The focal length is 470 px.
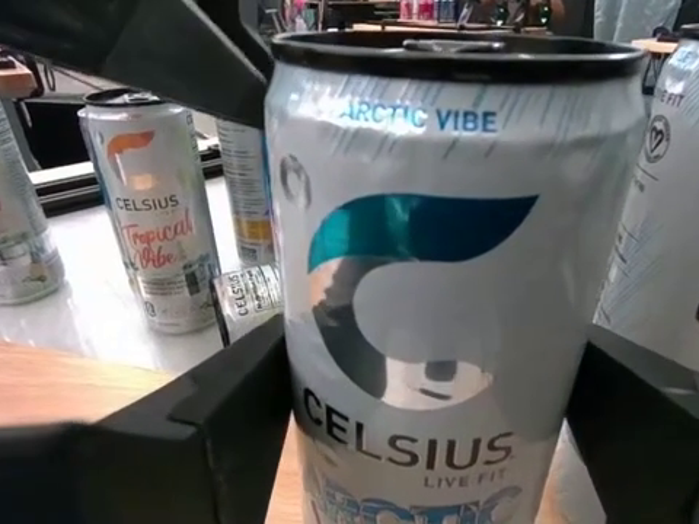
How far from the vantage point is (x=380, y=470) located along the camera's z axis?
0.081m

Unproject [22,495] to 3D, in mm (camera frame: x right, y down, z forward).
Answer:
(-25, 18, 38)

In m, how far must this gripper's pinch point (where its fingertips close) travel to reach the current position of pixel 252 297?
0.188

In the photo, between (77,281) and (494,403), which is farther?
(77,281)

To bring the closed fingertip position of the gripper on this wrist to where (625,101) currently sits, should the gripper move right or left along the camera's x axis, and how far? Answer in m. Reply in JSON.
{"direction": "right", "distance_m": 0.017}

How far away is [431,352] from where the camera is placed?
0.069 meters

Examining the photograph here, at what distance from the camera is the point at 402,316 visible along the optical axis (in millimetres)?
67

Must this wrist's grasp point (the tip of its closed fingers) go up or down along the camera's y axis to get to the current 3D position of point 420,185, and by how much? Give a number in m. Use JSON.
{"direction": "up", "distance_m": 0.027}

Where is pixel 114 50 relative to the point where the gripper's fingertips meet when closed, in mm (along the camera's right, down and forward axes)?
(-74, -68, 6)

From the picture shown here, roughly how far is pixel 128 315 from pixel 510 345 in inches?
13.61

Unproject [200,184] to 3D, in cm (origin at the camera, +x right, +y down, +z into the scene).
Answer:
(-9.4, -4.9, 30.3)

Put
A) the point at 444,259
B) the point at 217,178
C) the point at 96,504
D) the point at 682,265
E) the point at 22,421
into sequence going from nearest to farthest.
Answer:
1. the point at 96,504
2. the point at 444,259
3. the point at 682,265
4. the point at 22,421
5. the point at 217,178

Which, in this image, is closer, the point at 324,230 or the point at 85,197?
the point at 324,230

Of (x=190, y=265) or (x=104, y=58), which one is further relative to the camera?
(x=190, y=265)

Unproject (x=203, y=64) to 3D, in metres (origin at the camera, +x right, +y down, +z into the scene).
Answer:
(-0.035, -0.048, 0.116)

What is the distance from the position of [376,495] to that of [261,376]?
31 millimetres

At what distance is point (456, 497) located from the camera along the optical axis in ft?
0.268

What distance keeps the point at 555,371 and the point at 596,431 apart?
0.020 metres

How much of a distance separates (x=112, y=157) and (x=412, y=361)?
25.5cm

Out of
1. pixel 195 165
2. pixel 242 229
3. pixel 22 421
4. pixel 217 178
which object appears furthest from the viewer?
pixel 217 178

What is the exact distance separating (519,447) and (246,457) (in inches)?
1.80

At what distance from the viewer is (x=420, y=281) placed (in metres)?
0.064

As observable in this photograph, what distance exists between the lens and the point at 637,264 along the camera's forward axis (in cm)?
11.3

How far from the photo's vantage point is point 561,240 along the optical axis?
62 millimetres

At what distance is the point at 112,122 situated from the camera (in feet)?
0.856

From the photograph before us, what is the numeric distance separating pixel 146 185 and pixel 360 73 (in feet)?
0.822

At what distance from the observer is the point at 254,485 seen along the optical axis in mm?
75
